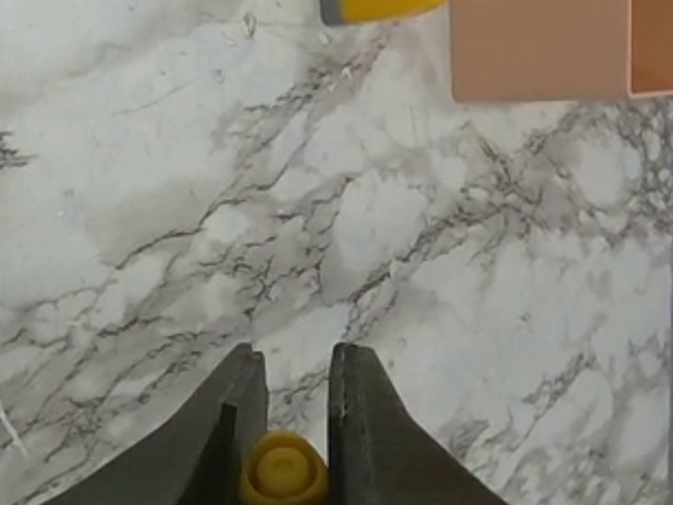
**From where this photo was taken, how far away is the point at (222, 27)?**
About 304 millimetres

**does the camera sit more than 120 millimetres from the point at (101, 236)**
Yep

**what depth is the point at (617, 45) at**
About 361 millimetres

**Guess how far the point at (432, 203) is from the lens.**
About 414 millimetres

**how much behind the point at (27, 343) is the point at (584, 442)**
About 322 millimetres

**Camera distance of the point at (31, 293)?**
About 254 millimetres

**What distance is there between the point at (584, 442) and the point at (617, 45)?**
About 308 millimetres

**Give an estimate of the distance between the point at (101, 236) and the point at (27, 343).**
About 40 millimetres

